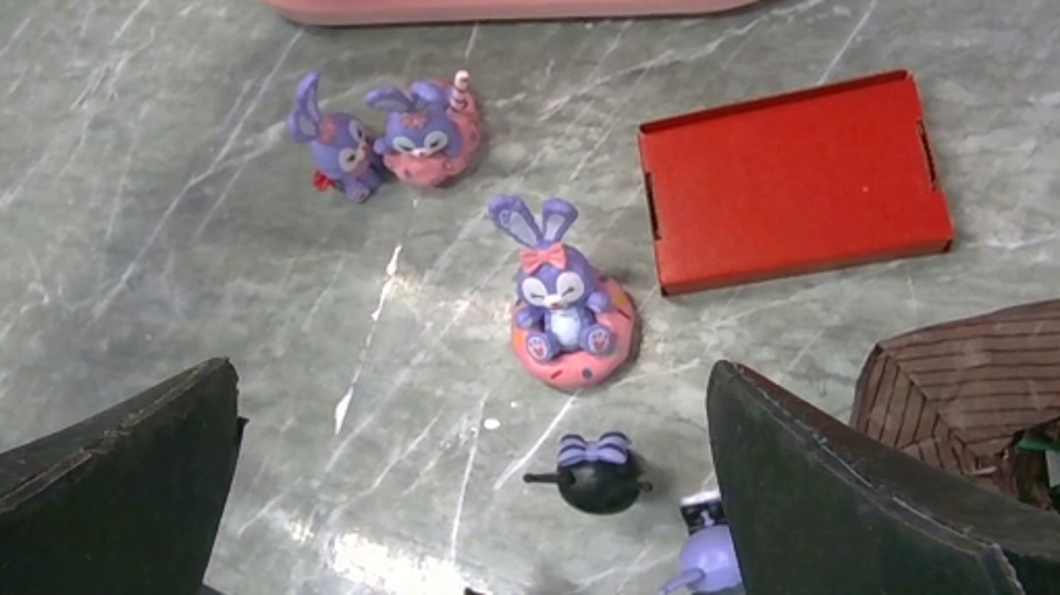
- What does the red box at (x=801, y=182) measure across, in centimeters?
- 8.5 centimeters
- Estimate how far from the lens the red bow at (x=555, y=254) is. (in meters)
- 0.373 meters
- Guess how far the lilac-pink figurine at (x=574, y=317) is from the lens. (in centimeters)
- 39.1 centimeters
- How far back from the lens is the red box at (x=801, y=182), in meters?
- 0.375 meters
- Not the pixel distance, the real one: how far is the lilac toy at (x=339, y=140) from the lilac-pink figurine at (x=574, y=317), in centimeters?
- 15.8 centimeters
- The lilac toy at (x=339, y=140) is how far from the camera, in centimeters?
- 43.4 centimeters
